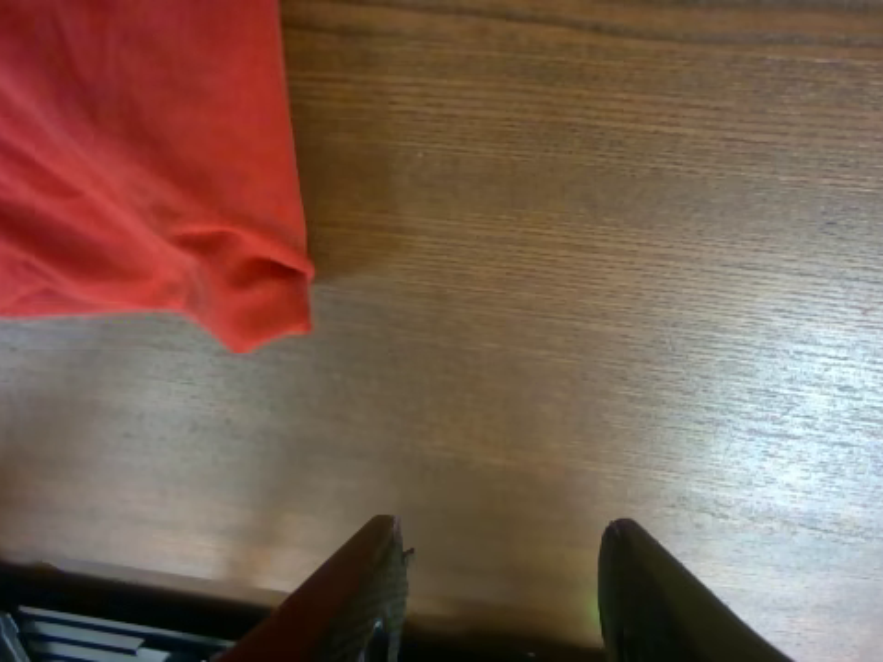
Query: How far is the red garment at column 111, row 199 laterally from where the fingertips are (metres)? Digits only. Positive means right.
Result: -0.154
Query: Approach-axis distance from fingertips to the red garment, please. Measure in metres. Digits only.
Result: 0.160
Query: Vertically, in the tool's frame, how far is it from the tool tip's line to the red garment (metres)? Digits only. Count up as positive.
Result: +0.021
